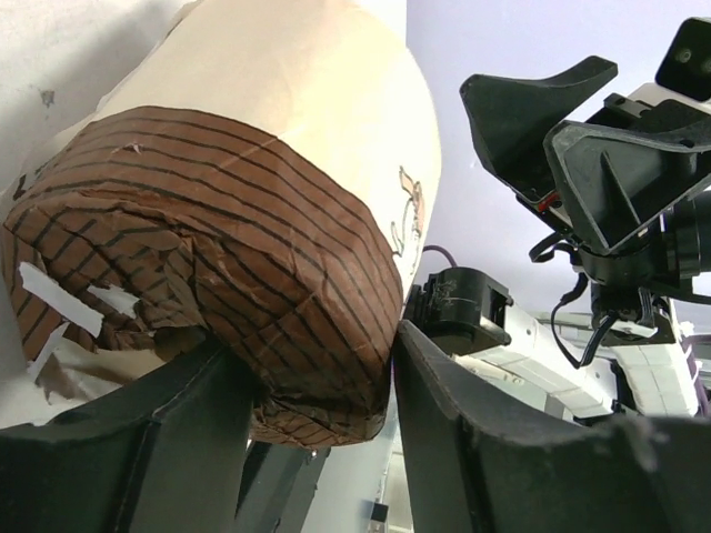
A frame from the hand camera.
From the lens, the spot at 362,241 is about 11.2 centimeters away.
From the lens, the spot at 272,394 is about 12.4 centimeters away.
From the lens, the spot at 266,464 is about 32.6 centimeters away.
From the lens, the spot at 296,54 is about 12.1 centimeters away.
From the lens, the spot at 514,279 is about 83.2 centimeters away.
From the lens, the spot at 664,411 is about 51.8 centimeters away.
